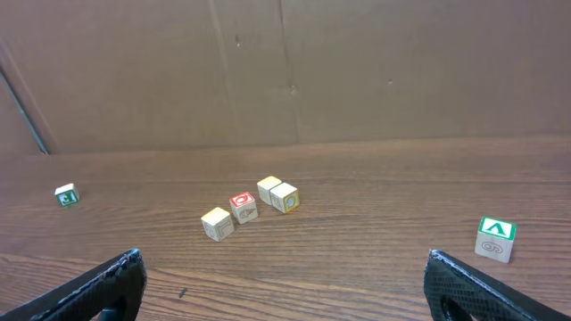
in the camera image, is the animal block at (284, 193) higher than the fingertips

Yes.

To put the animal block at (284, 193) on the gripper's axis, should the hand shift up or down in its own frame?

down

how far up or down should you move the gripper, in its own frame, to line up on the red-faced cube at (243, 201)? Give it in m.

0.159 down

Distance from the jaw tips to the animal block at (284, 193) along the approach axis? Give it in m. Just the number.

0.294

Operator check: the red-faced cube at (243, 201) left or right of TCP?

left

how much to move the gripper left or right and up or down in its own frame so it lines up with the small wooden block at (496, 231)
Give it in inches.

8.6 right, then 4.7 down

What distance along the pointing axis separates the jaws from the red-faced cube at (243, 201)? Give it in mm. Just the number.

283

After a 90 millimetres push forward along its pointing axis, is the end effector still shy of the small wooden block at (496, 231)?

Yes.

